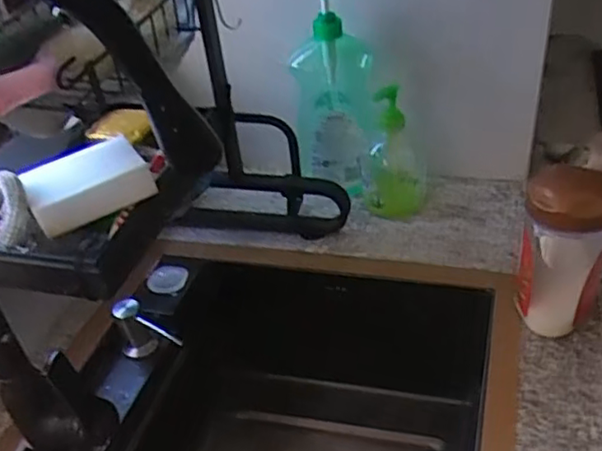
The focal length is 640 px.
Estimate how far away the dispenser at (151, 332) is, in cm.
68.9
